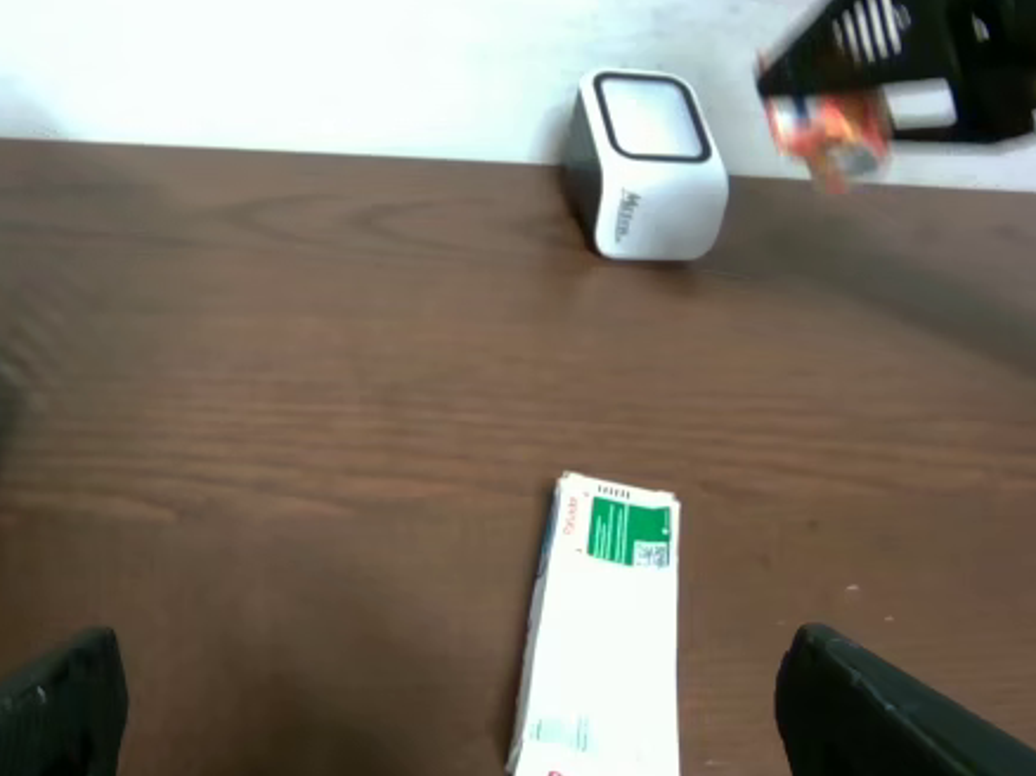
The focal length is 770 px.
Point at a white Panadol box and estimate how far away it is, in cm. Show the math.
Position in the image: (597, 722)
Opposite edges: (529, 635), (674, 656)
Span in pixels = √((674 - 529)² + (656 - 635)²) = 147 px
Real span ≈ 5.3 cm
Depth = focal length × real span / span in pixels = 770 × 5.3 / 147 = 27.8 cm
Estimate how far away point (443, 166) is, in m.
0.59
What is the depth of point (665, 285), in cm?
50.5
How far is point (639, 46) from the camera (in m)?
0.56
